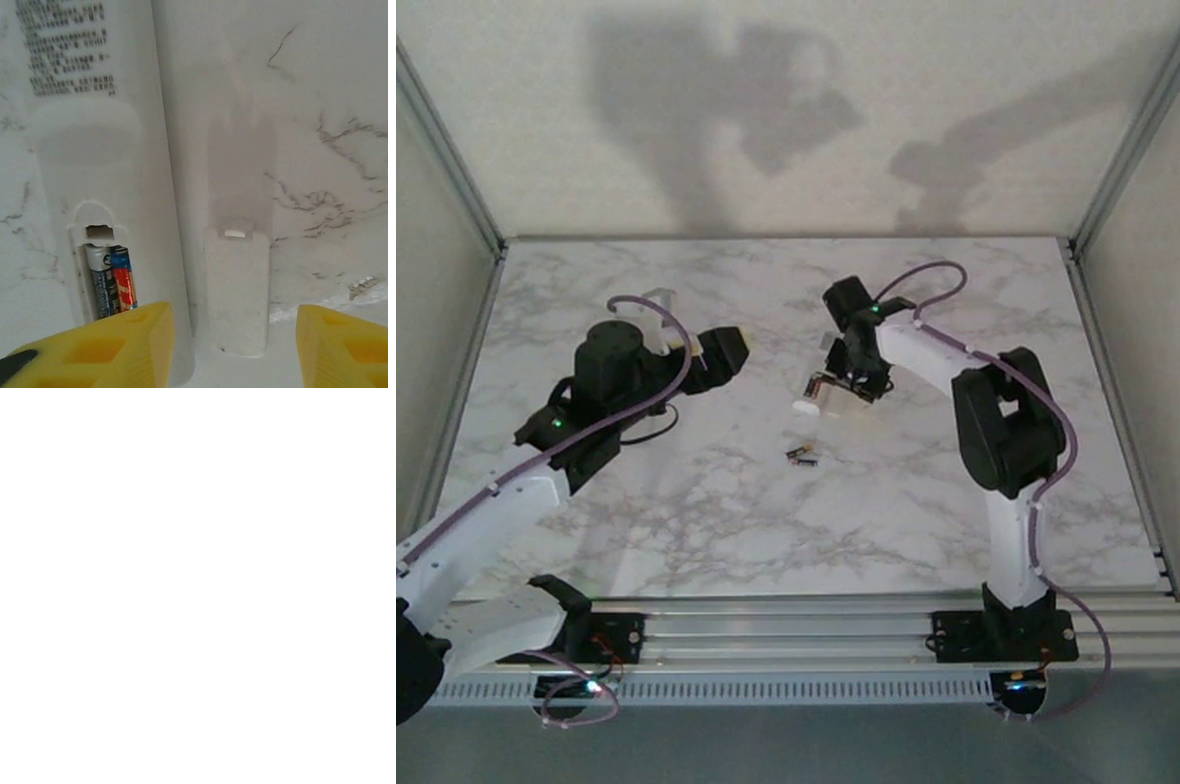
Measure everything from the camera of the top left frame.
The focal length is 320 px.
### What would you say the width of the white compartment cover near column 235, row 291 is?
~0.026 metres.

